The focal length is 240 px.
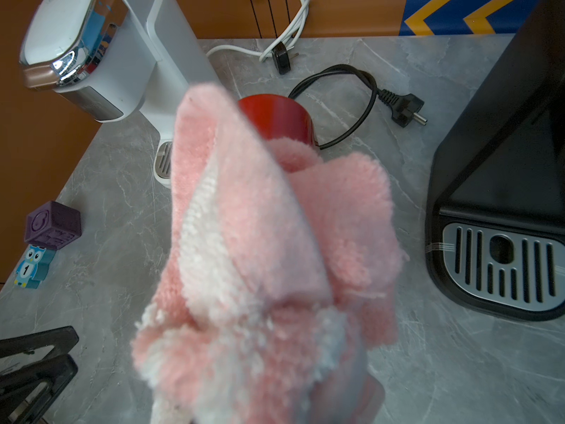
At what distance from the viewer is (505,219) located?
268 mm

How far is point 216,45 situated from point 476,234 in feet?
1.891

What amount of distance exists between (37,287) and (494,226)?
0.691 m

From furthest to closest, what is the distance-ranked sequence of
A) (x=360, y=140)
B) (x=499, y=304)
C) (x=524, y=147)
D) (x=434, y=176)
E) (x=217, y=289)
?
(x=360, y=140), (x=434, y=176), (x=499, y=304), (x=524, y=147), (x=217, y=289)

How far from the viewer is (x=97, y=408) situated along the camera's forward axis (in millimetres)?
309

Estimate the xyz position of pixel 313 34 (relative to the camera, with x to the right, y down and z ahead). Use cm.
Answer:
(6.0, -33.7, 48.3)

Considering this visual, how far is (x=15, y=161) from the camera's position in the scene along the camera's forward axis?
0.422 meters

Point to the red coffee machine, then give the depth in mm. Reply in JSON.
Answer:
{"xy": [275, 116], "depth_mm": 168}

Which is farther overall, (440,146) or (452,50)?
(452,50)

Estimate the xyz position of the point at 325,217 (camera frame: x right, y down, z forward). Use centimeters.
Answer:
(1.1, 0.1, 6.2)

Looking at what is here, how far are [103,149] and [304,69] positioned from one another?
450mm

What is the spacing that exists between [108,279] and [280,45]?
0.474 metres

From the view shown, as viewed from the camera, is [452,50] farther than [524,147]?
Yes

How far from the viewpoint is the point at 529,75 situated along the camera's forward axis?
161mm

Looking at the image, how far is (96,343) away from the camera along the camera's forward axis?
34.1 centimetres

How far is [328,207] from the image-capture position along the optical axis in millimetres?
63

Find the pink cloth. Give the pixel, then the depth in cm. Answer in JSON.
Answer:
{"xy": [262, 238], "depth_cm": 5.0}

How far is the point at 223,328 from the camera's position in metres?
0.049

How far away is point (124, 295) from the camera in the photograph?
35.9 centimetres
